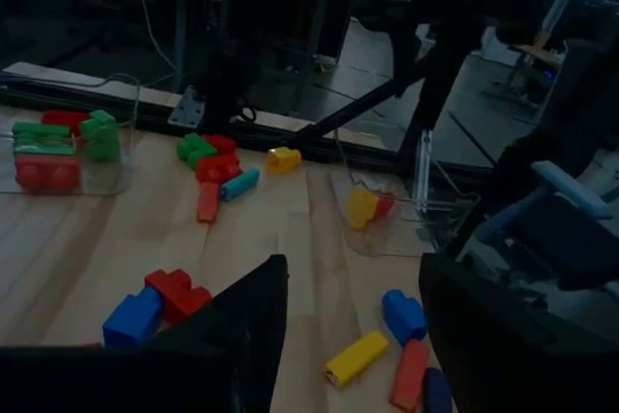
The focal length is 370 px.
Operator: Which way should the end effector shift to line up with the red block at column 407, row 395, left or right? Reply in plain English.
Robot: Confirmed: right.
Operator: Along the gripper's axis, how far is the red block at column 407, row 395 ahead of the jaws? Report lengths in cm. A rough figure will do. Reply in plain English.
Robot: 17 cm.
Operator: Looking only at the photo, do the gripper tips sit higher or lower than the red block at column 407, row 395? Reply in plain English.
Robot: The gripper tips are higher in the photo.
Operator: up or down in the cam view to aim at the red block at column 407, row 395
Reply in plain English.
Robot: Move down in the image.
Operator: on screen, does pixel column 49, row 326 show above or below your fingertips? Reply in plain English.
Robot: In the image, pixel column 49, row 326 is below the fingertips.
